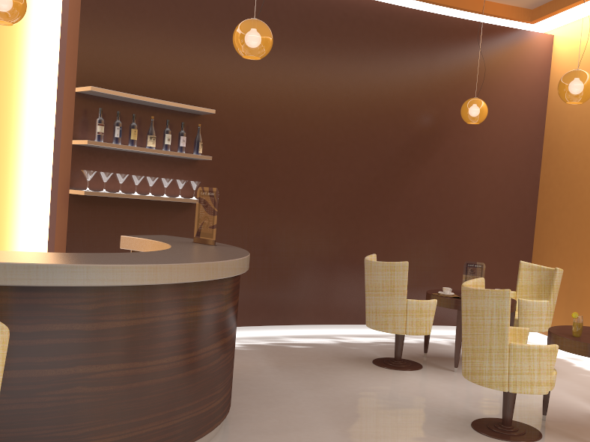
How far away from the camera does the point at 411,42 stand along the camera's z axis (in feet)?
25.3

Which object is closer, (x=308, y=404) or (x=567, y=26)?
(x=308, y=404)

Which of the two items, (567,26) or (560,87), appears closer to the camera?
(560,87)

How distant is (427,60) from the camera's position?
778 centimetres

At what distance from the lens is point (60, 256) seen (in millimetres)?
3298

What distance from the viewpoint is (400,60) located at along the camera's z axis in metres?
7.67

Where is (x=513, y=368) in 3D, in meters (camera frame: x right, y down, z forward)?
(1.39, 0.94, 4.16)

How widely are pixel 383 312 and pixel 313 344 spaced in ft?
3.94

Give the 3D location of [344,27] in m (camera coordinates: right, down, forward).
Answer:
(0.55, -2.14, 7.39)

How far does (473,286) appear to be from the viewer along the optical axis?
4719 mm

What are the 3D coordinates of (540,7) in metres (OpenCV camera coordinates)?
(2.89, -2.52, 7.77)

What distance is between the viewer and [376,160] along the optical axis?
763 cm

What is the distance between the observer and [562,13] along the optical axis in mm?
7602

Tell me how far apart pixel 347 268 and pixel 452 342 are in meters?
1.48

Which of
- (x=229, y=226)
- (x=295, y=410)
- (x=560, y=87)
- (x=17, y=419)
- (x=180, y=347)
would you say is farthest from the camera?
(x=229, y=226)

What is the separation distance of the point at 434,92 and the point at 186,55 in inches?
118

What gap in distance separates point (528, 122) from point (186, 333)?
6.09m

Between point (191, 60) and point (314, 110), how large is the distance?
1484 mm

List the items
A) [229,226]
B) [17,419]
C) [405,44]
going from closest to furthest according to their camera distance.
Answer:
[17,419] → [229,226] → [405,44]

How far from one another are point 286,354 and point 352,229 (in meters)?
1.85

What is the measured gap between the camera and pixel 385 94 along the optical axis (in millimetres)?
7633

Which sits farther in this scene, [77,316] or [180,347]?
[180,347]

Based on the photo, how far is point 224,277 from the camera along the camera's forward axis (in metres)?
3.73
